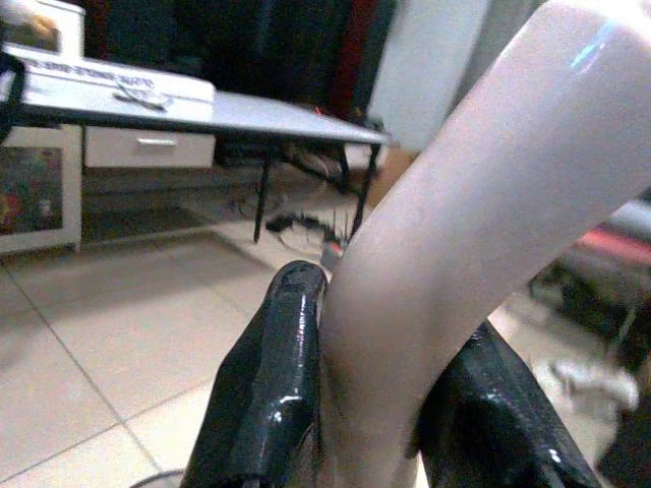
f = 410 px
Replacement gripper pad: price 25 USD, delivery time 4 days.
<question>How far do you reckon the spot at column 71, row 413 is from the point located at column 478, row 225?</question>
<answer>Approximately 38.9 in.</answer>
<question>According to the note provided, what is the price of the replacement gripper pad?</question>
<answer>The price of the replacement gripper pad is 25 USD.</answer>
<question>What's the depth to the spot at column 77, row 60?</question>
<answer>Approximately 33.0 in.</answer>
<question>What's the distance to the point located at column 478, row 225 from the camera position?</question>
<answer>Approximately 2.2 in.</answer>
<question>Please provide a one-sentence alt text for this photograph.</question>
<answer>Two glossy black gripper fingers are positioned around a smooth, pale, elongated object in an indoor room.</answer>
<question>Work out whether the spot at column 446, row 411 or the spot at column 71, row 413 is the more distant one.</question>
<answer>The spot at column 71, row 413.</answer>
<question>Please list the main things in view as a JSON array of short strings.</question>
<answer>["black gripper fingers", "pale elongated object", "table with dark legs", "white drawer unit", "cables", "tiled floor"]</answer>
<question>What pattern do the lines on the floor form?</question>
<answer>A grid of tile joints</answer>
